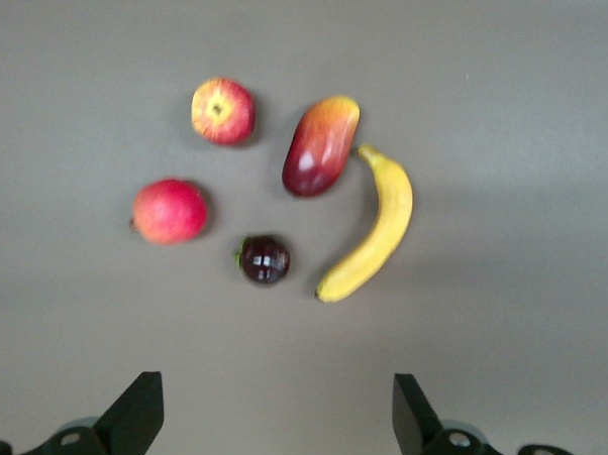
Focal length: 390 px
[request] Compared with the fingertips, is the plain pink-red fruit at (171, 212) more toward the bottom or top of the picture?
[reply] top
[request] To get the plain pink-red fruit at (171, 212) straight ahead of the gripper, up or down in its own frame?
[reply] up
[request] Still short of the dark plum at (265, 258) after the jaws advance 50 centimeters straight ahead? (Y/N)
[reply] N
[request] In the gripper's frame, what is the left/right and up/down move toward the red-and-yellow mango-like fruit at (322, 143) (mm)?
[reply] right 32 millimeters and up 149 millimeters
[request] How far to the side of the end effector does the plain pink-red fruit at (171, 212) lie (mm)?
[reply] left 132 millimeters
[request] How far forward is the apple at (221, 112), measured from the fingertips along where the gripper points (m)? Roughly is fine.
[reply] roughly 0.26 meters
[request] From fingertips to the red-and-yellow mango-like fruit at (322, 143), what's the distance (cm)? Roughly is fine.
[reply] roughly 31 centimeters
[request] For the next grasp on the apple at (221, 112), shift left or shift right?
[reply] left
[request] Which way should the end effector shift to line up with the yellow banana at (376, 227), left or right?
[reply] right
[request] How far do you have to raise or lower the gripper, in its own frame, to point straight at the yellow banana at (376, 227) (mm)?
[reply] up 59 millimeters
